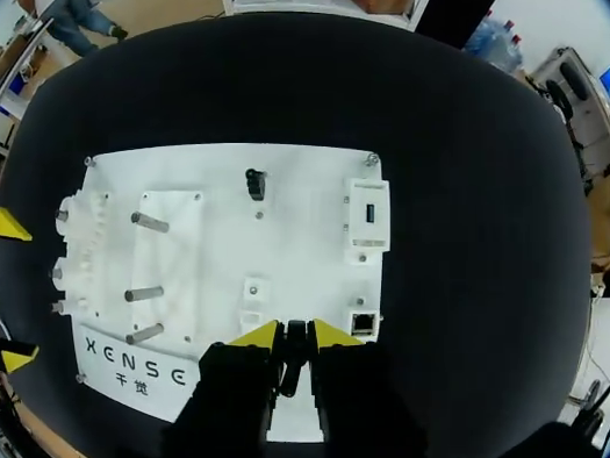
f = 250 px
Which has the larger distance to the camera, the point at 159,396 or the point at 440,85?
point at 440,85

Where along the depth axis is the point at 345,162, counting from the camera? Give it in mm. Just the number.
188

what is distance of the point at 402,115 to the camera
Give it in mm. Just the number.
204

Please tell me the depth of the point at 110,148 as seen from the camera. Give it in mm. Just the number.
191

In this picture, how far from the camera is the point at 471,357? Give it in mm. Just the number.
169

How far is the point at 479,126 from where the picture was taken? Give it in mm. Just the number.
209

